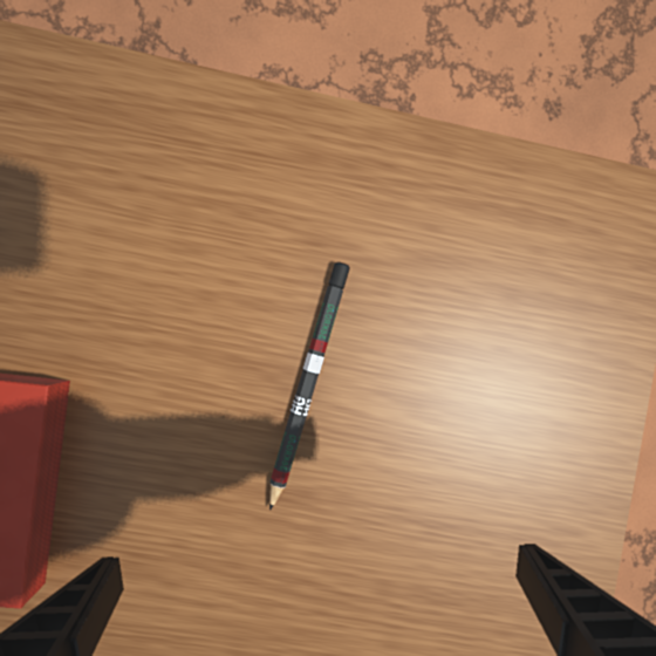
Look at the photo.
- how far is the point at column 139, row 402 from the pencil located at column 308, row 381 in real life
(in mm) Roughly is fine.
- 79 mm
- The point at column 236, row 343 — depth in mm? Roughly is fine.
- 233 mm
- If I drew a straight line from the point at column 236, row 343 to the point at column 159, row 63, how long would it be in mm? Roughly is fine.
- 136 mm
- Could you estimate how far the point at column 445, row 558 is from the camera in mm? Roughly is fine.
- 240 mm
